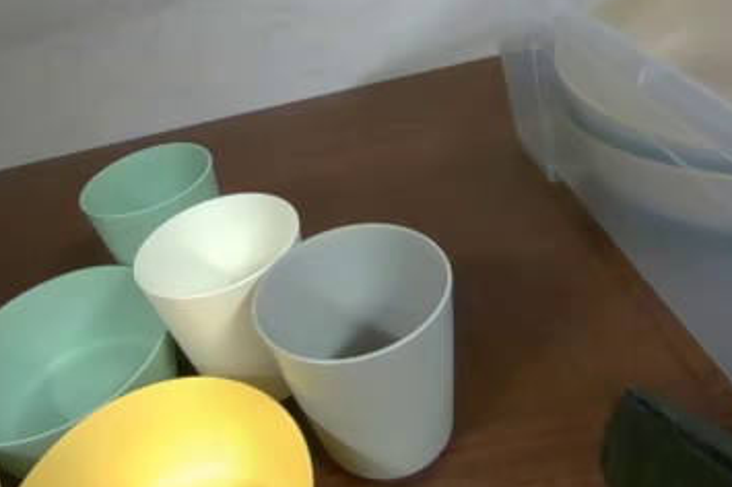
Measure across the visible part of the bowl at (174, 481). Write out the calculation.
Actual size ≈ 10.8 cm
Edges: (36, 469), (310, 469)
Size in pixels = 310 - 36 = 274 px
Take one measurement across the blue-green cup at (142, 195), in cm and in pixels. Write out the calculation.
Actual size ≈ 7.7 cm
Edges: (97, 232), (202, 148)
Size in pixels = √((202 - 97)² + (232 - 148)²) = 134 px
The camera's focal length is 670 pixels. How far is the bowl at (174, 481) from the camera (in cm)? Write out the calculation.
Depth = focal length × actual size / size in pixels = 670 × 10.8 / 274 = 26.4 cm
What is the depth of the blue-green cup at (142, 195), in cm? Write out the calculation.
Depth = focal length × actual size / size in pixels = 670 × 7.7 / 134 = 38.5 cm
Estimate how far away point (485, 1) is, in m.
0.576
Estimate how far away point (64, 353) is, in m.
0.380
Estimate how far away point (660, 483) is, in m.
0.082
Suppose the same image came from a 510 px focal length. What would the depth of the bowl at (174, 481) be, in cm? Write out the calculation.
Depth = focal length × actual size / size in pixels = 510 × 10.8 / 274 = 20.1 cm
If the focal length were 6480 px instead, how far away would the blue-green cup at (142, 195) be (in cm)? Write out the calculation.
Depth = focal length × actual size / size in pixels = 6480 × 7.7 / 134 = 372.4 cm
